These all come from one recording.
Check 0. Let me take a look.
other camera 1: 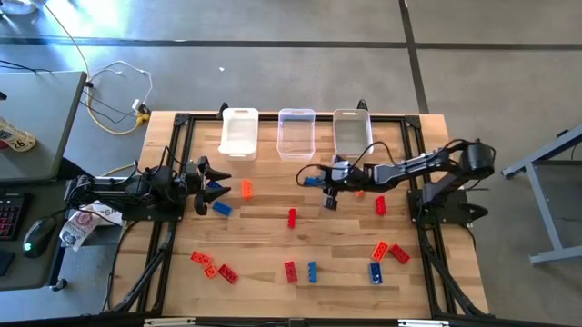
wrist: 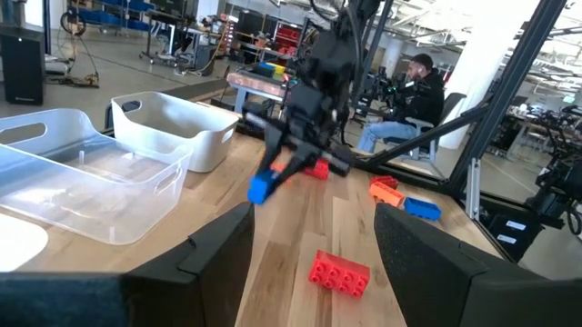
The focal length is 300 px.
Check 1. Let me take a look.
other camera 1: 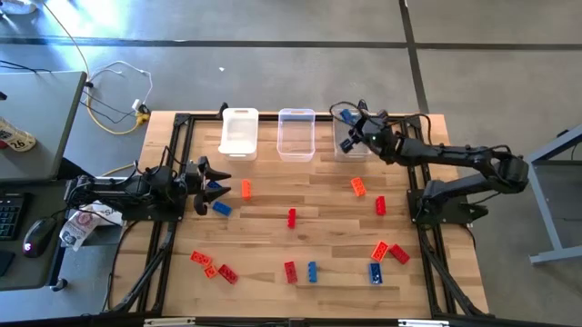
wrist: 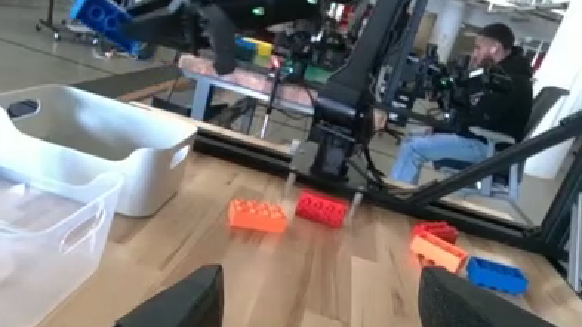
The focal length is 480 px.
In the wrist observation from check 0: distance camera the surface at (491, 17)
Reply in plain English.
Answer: 3.627 m from the camera.
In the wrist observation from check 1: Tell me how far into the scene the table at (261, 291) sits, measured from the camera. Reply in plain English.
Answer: The depth is 0.425 m.
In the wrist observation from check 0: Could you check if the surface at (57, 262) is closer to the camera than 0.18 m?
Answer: No.
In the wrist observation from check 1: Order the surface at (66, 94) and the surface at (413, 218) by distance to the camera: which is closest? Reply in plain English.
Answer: The surface at (66, 94) is nearer.
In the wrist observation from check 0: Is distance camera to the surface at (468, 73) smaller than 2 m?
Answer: No.
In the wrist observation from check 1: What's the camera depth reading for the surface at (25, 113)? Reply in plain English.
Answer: It's roughly 0.549 m from the lens.
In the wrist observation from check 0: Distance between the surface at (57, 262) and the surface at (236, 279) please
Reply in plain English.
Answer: roughly 0.280 m
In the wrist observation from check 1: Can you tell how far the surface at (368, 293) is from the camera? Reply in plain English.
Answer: Around 0.473 m.
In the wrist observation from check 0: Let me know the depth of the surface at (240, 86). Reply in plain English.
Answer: Depth: 1.654 m.
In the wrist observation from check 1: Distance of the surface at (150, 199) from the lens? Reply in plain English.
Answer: 0.497 m or so.
